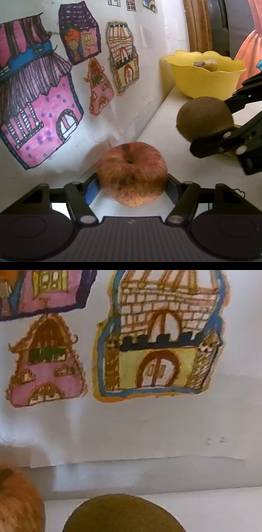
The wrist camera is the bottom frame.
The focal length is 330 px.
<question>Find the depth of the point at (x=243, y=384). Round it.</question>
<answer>24 cm</answer>
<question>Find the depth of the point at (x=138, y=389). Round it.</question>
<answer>22 cm</answer>
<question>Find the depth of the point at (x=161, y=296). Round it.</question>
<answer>20 cm</answer>
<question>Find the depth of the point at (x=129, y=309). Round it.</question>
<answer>20 cm</answer>
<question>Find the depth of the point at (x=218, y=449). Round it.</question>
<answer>27 cm</answer>
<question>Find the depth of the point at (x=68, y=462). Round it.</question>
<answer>23 cm</answer>
